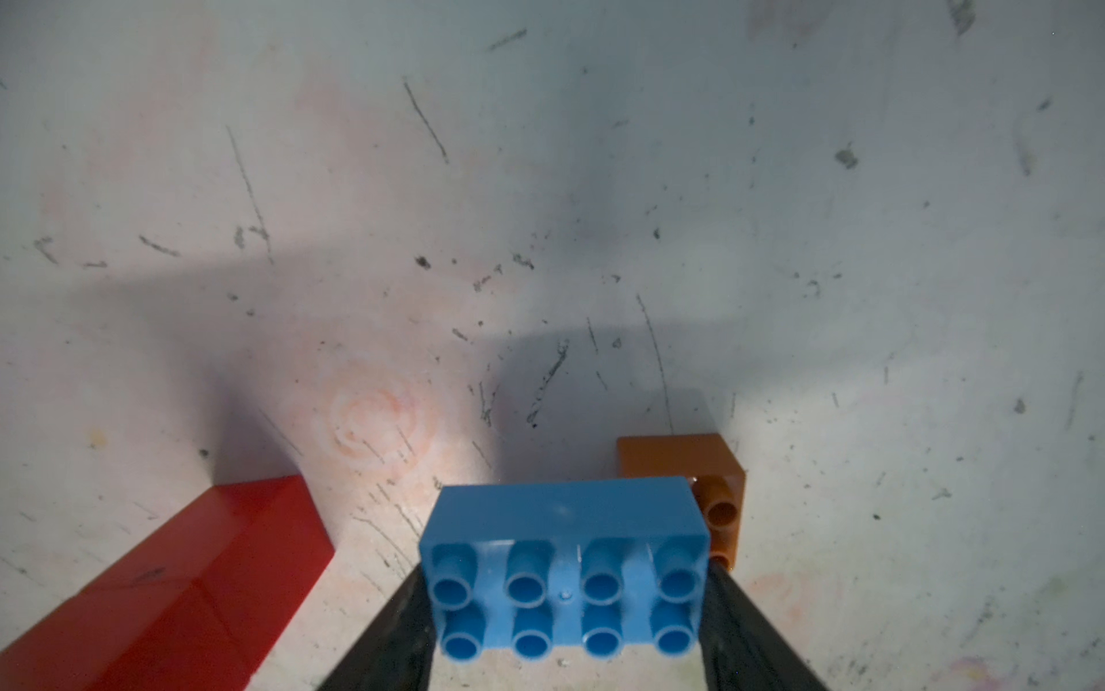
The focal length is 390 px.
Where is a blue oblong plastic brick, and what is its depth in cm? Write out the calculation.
Position in the image: (619, 536)
Edges: (425, 574), (706, 564)
Apparent span = √((706 − 425)² + (574 − 564)²) = 281 px
Physical span ≈ 5.9 cm
Depth = focal length × physical span / apparent span = 390 × 5.9 / 281 = 8.2 cm
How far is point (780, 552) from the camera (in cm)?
13.3
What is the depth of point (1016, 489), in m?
0.123
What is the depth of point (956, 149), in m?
0.093
